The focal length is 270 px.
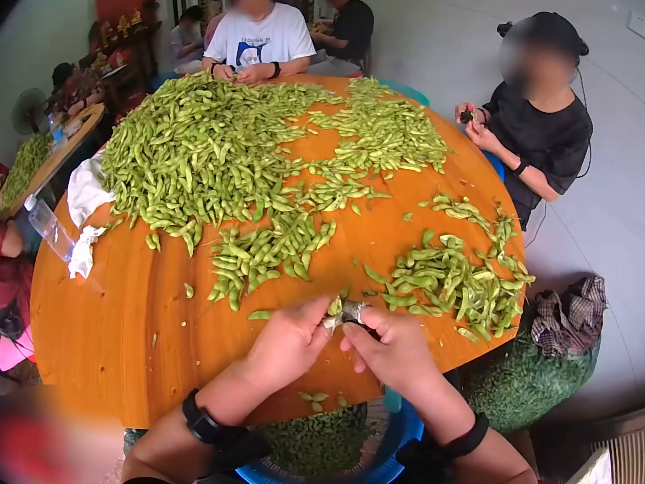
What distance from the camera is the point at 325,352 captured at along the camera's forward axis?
32.8 centimetres

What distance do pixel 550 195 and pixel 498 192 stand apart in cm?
30.5

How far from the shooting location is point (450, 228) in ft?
1.50

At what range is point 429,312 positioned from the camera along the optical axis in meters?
0.36

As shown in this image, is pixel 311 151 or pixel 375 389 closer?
pixel 375 389

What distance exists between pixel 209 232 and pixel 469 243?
47.3cm

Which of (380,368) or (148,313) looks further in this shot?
(148,313)

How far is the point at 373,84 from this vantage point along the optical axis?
2.794ft

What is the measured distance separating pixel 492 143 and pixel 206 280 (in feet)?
2.68

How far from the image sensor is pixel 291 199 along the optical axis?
491 mm

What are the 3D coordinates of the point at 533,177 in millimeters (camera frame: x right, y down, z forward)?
(644, -204, 619)

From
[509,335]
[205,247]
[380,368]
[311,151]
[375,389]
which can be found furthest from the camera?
[311,151]

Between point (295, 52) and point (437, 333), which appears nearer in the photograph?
point (437, 333)

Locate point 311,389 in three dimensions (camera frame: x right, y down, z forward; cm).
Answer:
(-1.6, 18.4, 29.9)

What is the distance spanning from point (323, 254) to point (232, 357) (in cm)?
21.0

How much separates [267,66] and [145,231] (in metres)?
0.77

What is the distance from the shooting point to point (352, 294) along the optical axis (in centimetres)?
38.7

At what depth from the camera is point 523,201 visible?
0.71 meters

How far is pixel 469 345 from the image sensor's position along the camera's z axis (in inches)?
12.92

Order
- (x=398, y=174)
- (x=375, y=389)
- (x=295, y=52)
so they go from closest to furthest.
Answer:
(x=375, y=389) < (x=398, y=174) < (x=295, y=52)

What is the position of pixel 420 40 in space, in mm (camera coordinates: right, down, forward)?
(908, -2003, 1963)

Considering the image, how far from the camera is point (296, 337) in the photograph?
257 millimetres

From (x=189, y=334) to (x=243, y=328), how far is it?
0.09m
